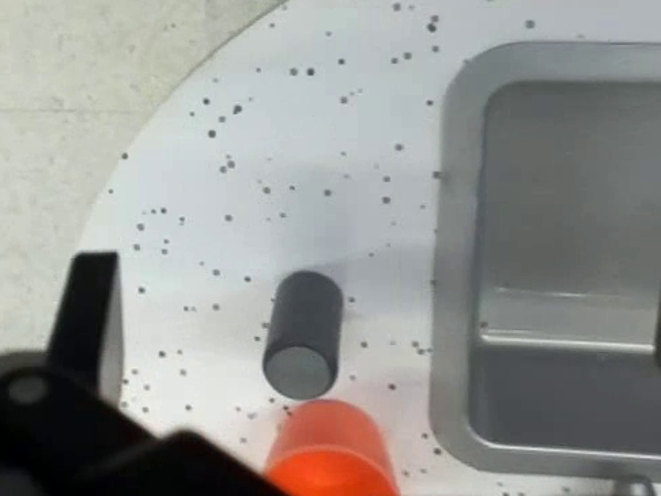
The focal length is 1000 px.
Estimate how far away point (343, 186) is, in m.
0.386
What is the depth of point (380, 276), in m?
0.396
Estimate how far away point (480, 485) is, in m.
0.426
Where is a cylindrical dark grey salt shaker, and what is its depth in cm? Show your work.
Position in the image: (302, 345)
Opposite edges: (270, 329), (339, 341)
Apparent size = √((339 - 270)² + (341 - 329)²) = 70 px
Real size ≈ 2.5 cm
Distance from the camera = focal length · real size / apparent size = 1000 · 2.5 / 70 = 35.7 cm
